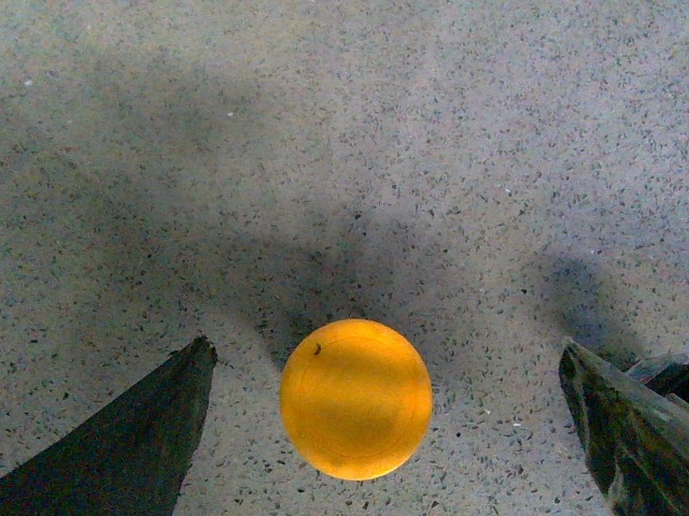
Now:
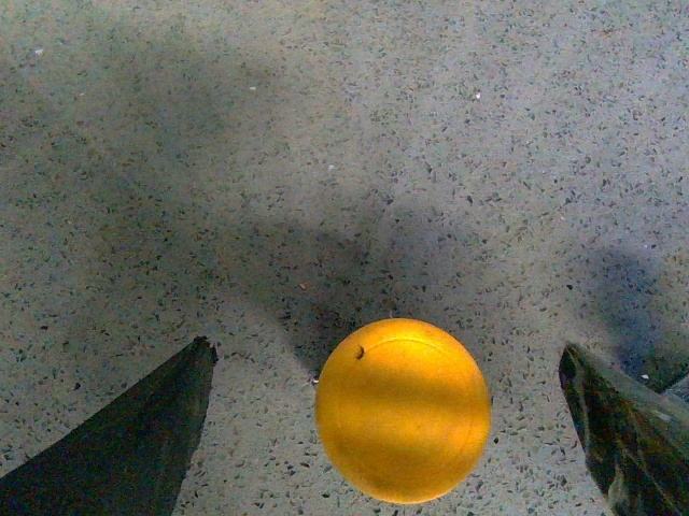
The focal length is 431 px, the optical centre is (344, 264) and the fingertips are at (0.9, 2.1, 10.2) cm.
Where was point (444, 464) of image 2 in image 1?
[392, 443]
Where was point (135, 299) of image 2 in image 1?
[120, 312]
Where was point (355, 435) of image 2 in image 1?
[314, 422]
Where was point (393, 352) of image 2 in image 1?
[346, 348]
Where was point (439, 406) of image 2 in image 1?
[386, 393]
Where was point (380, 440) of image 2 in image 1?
[335, 424]
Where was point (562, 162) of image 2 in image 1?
[516, 177]
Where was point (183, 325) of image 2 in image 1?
[166, 335]
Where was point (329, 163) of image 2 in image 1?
[302, 182]
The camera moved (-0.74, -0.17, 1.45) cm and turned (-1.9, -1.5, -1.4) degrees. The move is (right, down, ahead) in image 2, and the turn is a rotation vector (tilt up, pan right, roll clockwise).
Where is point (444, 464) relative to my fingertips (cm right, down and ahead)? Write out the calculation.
In image 1: (392, 443)
Lens distortion: small
Corrected for the turn = (392, 443) rotated by (1.9, 1.5, 1.4) degrees = (399, 428)
Parallax in x = 399 - 444 = -45 px
Pixels from centre = 399 - 344 = 55 px
Depth = (focal length * move right - pixels from centre * move ahead) / parallax = (431 * (-0.74) - 55 * 1.45) / (-45) = (-318.94 - 79.75) / (-45) = -398.69 / (-45) = 8.9 cm
Right of the camera = (x - centre x) * depth / focal length = (444 - 344) * 8.9 / 431 = 2.1 cm
Down from the camera = (y - centre y) * depth / focal length = (464 - 264) * 8.9 / 431 = 4.1 cm
Offset = (right, down, depth) - fingertips = (2.1, 4.1, 8.9) - (0.9, 2.1, 10.2) = (1.2, 2.0, -1.3) cm
Would closing now pinch that exact spot? maybe
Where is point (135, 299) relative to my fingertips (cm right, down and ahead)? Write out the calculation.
In image 1: (120, 312)
Lens distortion: small
Corrected for the turn = (120, 312) rotated by (1.9, 1.5, 1.4) degrees = (134, 292)
Parallax in y = 292 - 299 = -7 px, too small to triangulate
Estimated depth ~ 17.2 cm
Right of the camera = (x - centre x) * depth / focal length = (135 - 344) * 17.2 / 431 = -8.3 cm
Down from the camera = (y - centre y) * depth / focal length = (299 - 264) * 17.2 / 431 = 1.4 cm
Offset = (right, down, depth) - fingertips = (-8.3, 1.4, 17.2) - (0.9, 2.1, 10.2) = (-9.2, -0.7, 7.0) cm
Would closing now pinch that exact spot? no
